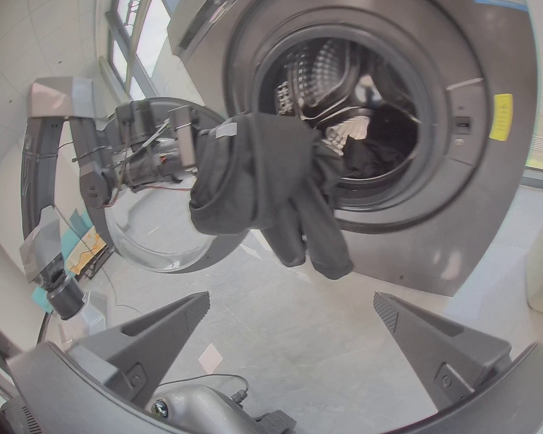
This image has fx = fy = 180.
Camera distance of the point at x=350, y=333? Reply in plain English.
In camera coordinates, the point at x=350, y=333 has a depth of 41.0 cm.
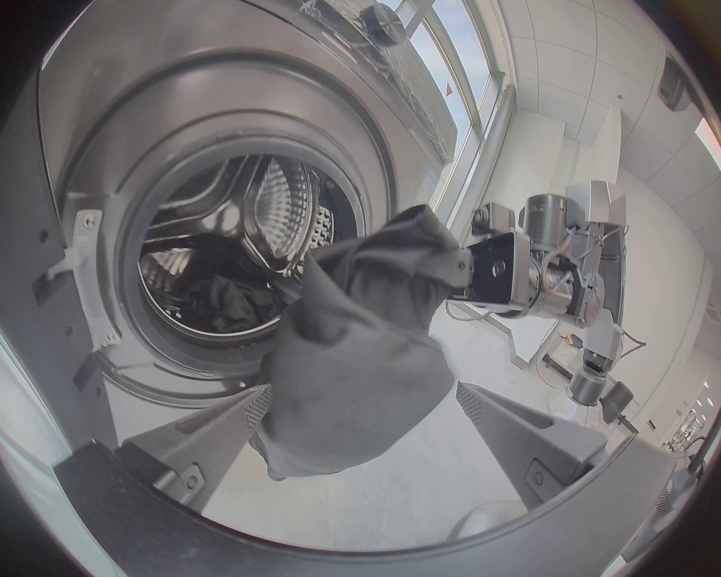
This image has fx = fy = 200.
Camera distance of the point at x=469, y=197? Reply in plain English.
In camera coordinates, the point at x=469, y=197 has a depth of 181.8 cm.
